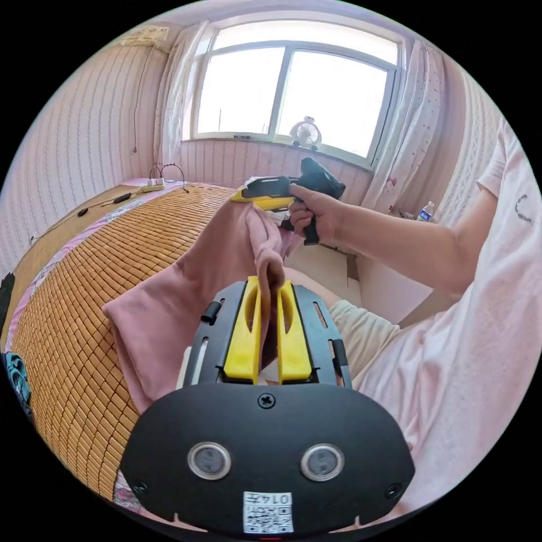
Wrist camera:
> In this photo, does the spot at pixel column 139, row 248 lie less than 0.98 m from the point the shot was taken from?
yep
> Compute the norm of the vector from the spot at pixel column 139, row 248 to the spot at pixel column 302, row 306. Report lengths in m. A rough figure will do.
They're about 0.73 m apart.
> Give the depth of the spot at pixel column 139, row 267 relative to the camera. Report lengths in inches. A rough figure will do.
I'd estimate 17 in.
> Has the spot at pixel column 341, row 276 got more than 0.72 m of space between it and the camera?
yep
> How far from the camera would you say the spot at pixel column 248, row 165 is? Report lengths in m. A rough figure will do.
Estimated at 1.52 m.
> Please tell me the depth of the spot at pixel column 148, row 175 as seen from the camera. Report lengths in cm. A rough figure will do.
Around 153 cm.
